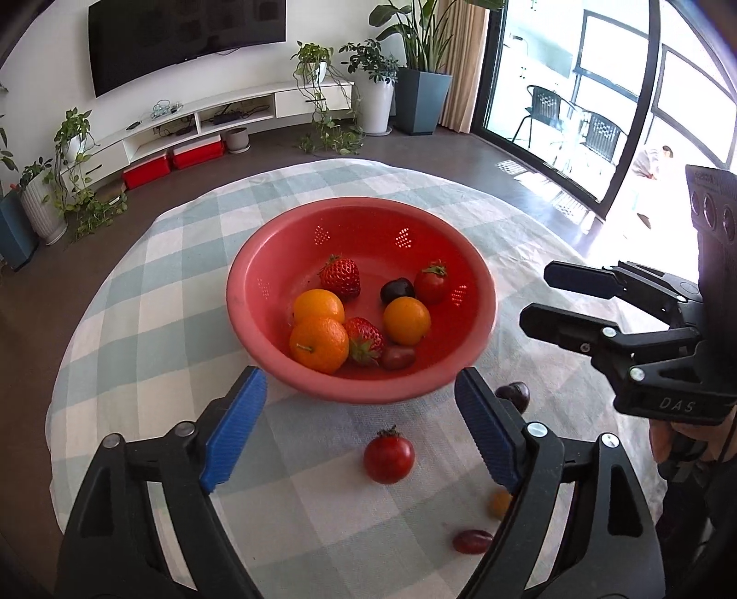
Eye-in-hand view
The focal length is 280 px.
(1) What is the true 3D distance from pixel (397,303) to the tomato at (388,454)?
A) 111 millimeters
B) 26 millimeters
C) 53 millimeters
Solution: A) 111 millimeters
(2) Camera-wise, the tomato at (388,454) or pixel (454,340), which is closer?
A) pixel (454,340)
B) the tomato at (388,454)
Solution: B) the tomato at (388,454)
(3) Which one is closer up, the red colander at (368,391) or pixel (477,419)?
A) pixel (477,419)
B) the red colander at (368,391)
Solution: A) pixel (477,419)
(4) need distance the red colander at (368,391) to pixel (400,532)
A) 170 millimeters
B) 103 millimeters
C) 278 millimeters
D) 63 millimeters
Solution: B) 103 millimeters
(5) Which is at less depth: pixel (374,299) or pixel (397,303)?
A) pixel (397,303)
B) pixel (374,299)
Solution: A) pixel (397,303)
(6) Give me the depth of pixel (227,331).
A) 144 millimeters
B) 227 millimeters
C) 561 millimeters
D) 357 millimeters
Solution: B) 227 millimeters
